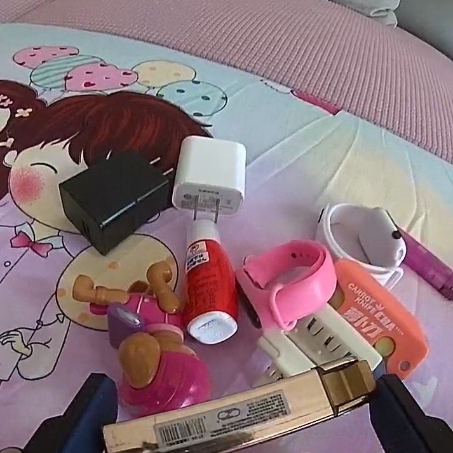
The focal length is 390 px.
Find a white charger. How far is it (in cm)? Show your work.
Pixel: (211, 167)
Edges: (176, 172), (244, 184)
Apparent size = √((244 - 176)² + (184 - 172)²) = 69 px
True size ≈ 4.1 cm
Depth = focal length · true size / apparent size = 390 · 4.1 / 69 = 23.2 cm
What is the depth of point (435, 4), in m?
0.635
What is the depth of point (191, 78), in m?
0.319
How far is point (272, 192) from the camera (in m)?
0.257
